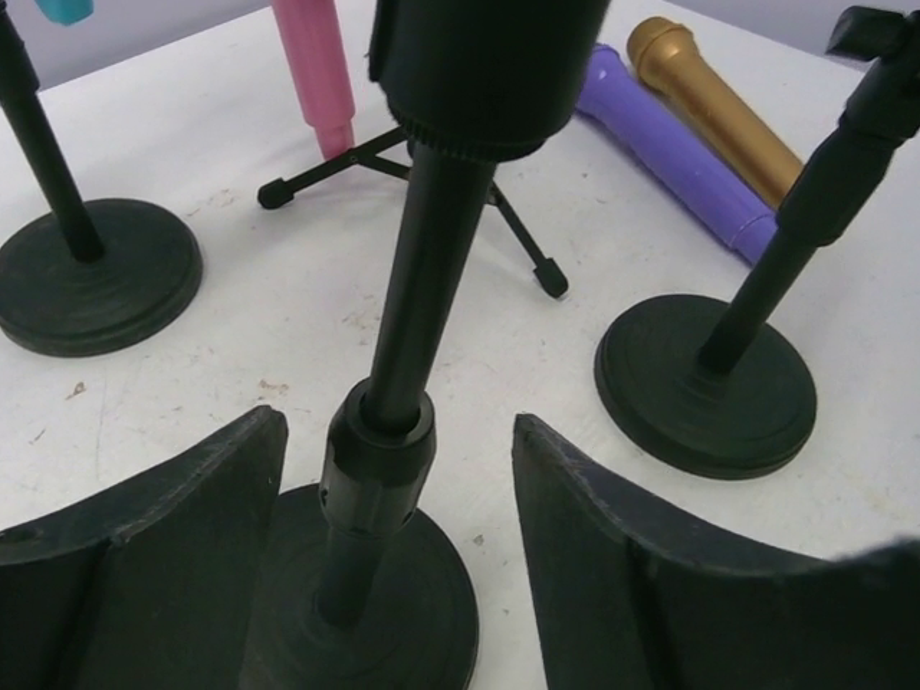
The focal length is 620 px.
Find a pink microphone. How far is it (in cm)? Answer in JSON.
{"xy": [304, 42], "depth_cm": 33.0}
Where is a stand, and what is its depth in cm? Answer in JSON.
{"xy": [95, 272], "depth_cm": 33.9}
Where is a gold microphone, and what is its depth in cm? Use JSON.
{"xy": [672, 68], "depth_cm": 48.1}
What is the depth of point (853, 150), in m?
0.21
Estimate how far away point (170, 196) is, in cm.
41.0
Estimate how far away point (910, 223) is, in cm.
42.1
